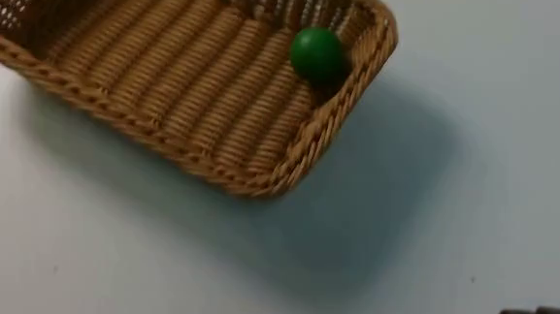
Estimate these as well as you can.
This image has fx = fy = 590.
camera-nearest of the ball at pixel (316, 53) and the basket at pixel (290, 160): basket
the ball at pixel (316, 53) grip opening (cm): 4
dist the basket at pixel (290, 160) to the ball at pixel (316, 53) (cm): 11
